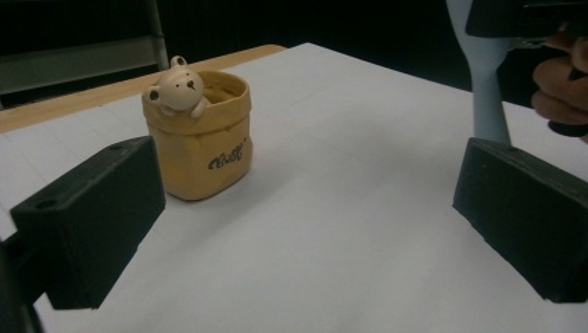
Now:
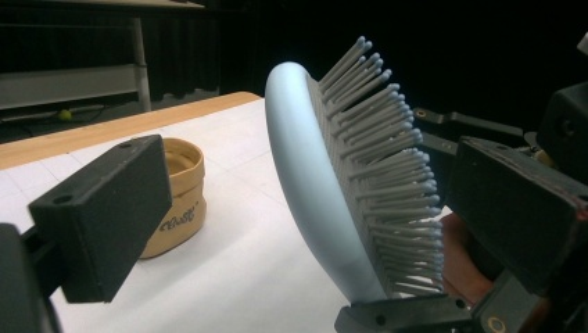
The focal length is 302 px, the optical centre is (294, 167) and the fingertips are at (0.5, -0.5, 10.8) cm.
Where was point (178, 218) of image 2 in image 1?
[226, 155]
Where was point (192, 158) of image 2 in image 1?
[234, 92]
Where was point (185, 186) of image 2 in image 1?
[233, 117]
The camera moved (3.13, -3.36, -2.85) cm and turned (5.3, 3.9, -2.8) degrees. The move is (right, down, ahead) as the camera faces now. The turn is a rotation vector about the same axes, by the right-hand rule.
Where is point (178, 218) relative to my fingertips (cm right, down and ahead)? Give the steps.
Match in image 1: (226, 155)
Lens distortion: small
With the camera's turn undone = (226, 155) rotated by (-5.3, -3.9, 2.8) degrees = (204, 179)
Shift in y = 179 − 218 = -39 px
Pixels from centre = 179 − 167 = 12 px
Depth = (focal length × move down − pixels from centre × move ahead) ÷ shift = (302 × (-3.36) − 12 × (-2.85)) ÷ (-39) = (-1014.72 − (-34.2)) ÷ (-39) = -980.52 ÷ (-39) = 25.1 cm
Right of the camera = (x − centre x) × depth ÷ focal length = (178 − 294) × 25.1 ÷ 302 = -9.6 cm
Down from the camera = (y − centre y) × depth ÷ focal length = (218 − 167) × 25.1 ÷ 302 = 4.2 cm
Offset = (right, down, depth) − fingertips = (-9.6, 4.2, 25.1) − (0.5, -0.5, 10.8) = (-10.1, 4.7, 14.3) cm
Between the fingers? no
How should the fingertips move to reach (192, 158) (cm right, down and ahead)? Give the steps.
Match in image 1: (234, 92)
Lens distortion: small
With the camera's turn undone = (234, 92) rotated by (-5.3, -3.9, 2.8) degrees = (217, 117)
Shift in y = 117 − 158 = -41 px
Pixels from centre = 117 − 167 = -50 px
Depth = (focal length × move down − pixels from centre × move ahead) ÷ shift = (302 × (-3.36) − (-50) × (-2.85)) ÷ (-41) = (-1014.72 − 142.5) ÷ (-41) = -1157.22 ÷ (-41) = 28.2 cm
Right of the camera = (x − centre x) × depth ÷ focal length = (192 − 294) × 28.2 ÷ 302 = -9.5 cm
Down from the camera = (y − centre y) × depth ÷ focal length = (158 − 167) × 28.2 ÷ 302 = -0.8 cm
Offset = (right, down, depth) − fingertips = (-9.5, -0.8, 28.2) − (0.5, -0.5, 10.8) = (-10.0, -0.3, 17.4) cm
Between the fingers? no
